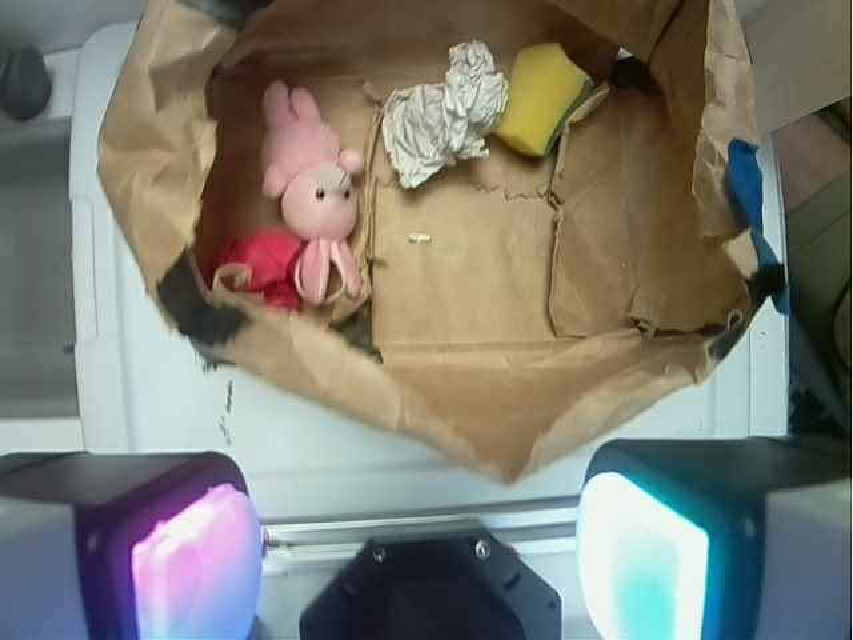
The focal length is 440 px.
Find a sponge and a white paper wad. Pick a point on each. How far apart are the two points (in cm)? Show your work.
Sponge: pixel (539, 100), depth ≈ 22.7 cm
White paper wad: pixel (440, 114), depth ≈ 21.0 cm
Gap across the image ≈ 5.6 cm
Depth gap = 22.7 − 21.0 = 1.7 cm
Straight-line distance = √(gap across the image² + depth gap²) = √(5.6² + 1.7²) = 5.9 cm
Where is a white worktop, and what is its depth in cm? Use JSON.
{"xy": [147, 388], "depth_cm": 24.6}
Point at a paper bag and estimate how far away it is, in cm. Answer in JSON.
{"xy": [533, 412], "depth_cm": 15.1}
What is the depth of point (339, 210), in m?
0.22
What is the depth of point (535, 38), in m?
0.24
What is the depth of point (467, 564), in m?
0.25
